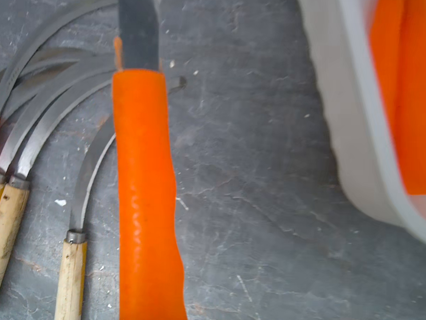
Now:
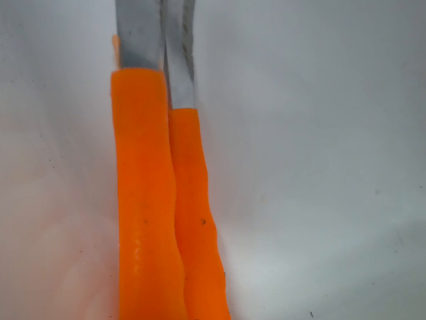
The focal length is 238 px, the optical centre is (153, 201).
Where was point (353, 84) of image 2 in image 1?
out of view
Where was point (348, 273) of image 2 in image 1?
out of view
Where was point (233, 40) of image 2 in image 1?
out of view
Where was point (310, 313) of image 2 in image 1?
out of view
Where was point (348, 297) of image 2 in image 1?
out of view
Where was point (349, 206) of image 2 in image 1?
out of view
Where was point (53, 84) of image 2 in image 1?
out of view
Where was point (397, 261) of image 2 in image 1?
out of view
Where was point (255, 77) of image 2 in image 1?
out of view
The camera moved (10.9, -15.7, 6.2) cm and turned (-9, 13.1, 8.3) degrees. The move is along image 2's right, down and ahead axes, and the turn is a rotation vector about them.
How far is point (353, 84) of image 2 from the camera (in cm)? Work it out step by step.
In image 1: out of view, so can't triangulate
Depth by eye ≈ 13.1 cm
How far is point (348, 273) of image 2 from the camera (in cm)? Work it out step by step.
In image 1: out of view, so can't triangulate
Depth by eye ≈ 15.5 cm
